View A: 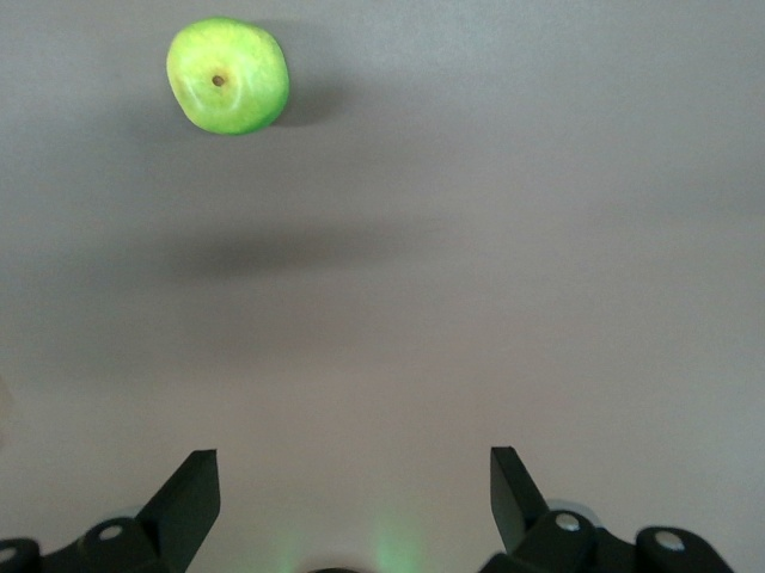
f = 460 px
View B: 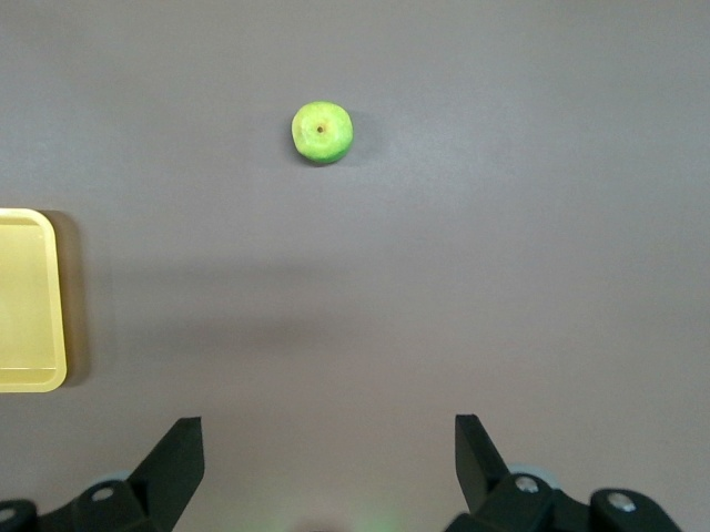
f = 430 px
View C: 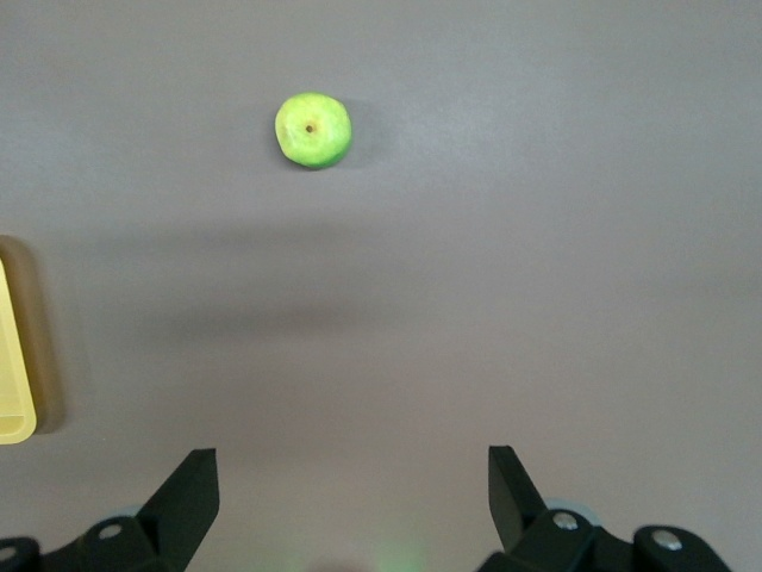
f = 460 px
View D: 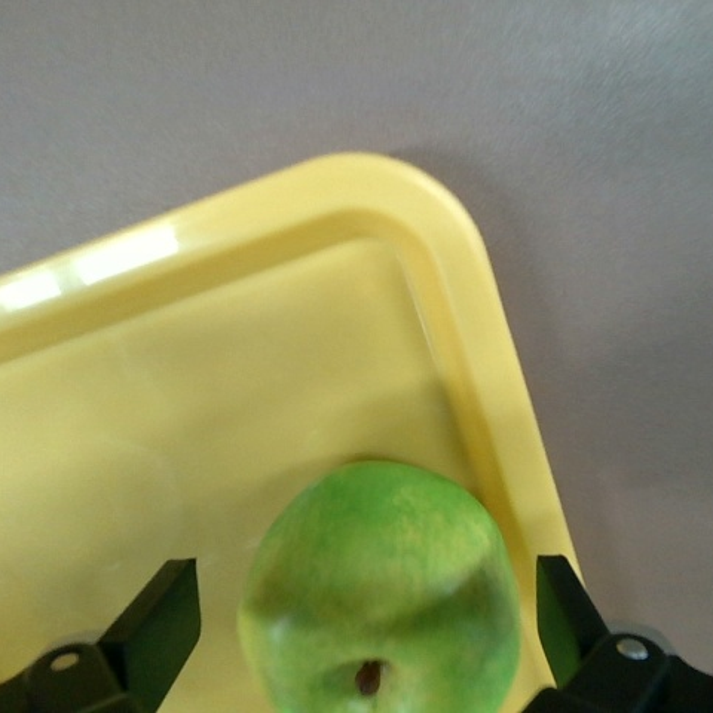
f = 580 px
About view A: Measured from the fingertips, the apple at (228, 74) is 27 cm away.
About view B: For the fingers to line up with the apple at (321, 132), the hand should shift 3 cm left.
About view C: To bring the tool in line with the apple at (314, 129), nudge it left.
